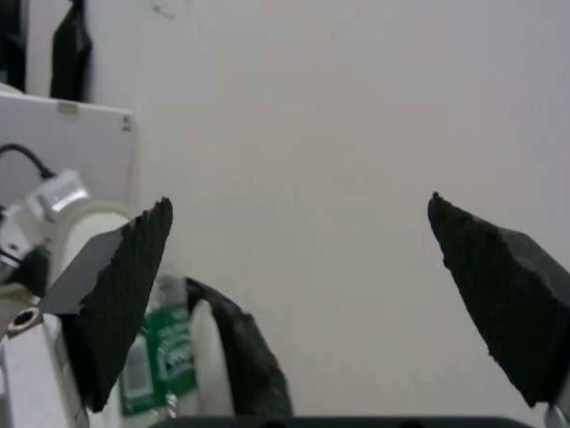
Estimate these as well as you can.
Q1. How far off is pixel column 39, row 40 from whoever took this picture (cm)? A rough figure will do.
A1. I'd estimate 146 cm.

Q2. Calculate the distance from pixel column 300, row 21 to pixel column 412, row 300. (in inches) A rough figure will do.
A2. That's roughly 15 in.

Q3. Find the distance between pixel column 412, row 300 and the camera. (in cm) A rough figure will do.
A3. Somewhere near 46 cm.

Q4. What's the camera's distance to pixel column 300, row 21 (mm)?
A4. It's 550 mm away.

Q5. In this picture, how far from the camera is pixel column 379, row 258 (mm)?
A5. 488 mm or so.

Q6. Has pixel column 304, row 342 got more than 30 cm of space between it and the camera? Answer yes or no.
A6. yes

